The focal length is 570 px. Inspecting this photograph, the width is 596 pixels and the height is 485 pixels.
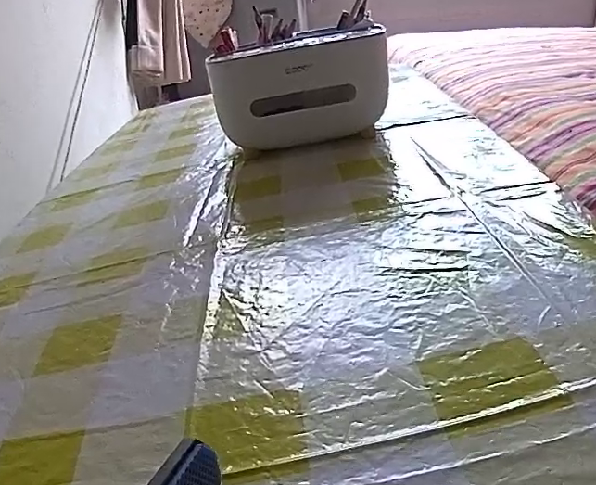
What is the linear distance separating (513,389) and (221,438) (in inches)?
5.17

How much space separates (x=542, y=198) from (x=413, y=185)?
0.113m

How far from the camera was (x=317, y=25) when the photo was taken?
2710 millimetres

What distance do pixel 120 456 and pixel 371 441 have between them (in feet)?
0.385

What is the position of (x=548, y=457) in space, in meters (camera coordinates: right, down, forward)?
(0.092, 0.082, 0.190)

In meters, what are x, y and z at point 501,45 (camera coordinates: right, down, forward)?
(0.431, -0.446, 1.161)

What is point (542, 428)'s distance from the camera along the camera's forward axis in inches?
8.04

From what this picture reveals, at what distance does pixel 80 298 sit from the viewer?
1.340 ft

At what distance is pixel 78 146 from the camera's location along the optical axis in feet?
4.277

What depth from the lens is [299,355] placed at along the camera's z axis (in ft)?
0.947

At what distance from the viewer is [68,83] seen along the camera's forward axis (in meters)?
1.275

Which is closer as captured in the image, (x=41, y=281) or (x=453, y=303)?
(x=453, y=303)

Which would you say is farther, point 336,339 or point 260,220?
point 260,220

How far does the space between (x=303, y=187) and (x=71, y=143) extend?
0.939 meters

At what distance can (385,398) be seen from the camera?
0.801 ft

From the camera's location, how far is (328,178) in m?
0.531

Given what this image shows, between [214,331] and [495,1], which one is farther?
[495,1]

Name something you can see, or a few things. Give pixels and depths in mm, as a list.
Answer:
- checkered table (347, 333): 299 mm
- white organizer box (298, 84): 592 mm
